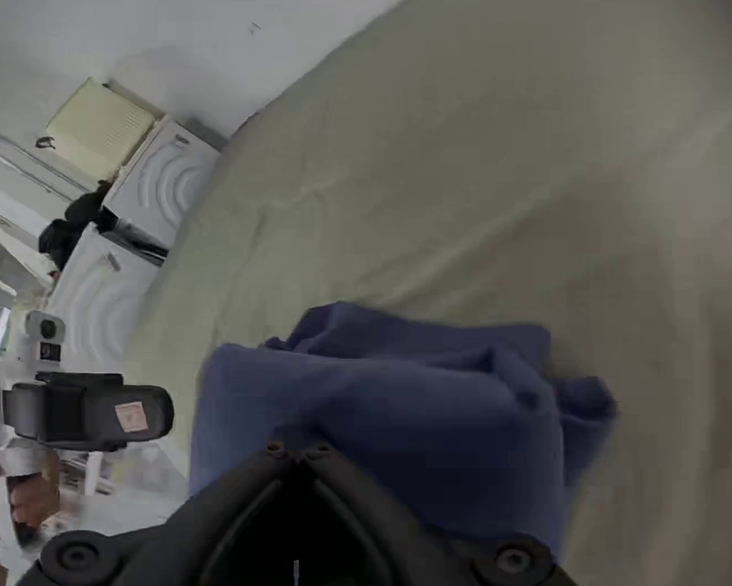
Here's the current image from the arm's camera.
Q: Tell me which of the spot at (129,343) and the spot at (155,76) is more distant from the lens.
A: the spot at (155,76)
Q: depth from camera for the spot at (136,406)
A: 0.154 metres
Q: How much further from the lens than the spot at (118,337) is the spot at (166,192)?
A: 0.194 metres
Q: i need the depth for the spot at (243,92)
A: 1.131 metres
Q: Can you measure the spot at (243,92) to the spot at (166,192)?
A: 0.558 metres
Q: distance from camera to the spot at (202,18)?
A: 0.772 metres
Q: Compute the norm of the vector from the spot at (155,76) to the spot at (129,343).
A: 1.232 metres
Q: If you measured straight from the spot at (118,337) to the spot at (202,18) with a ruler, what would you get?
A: 1.262 metres
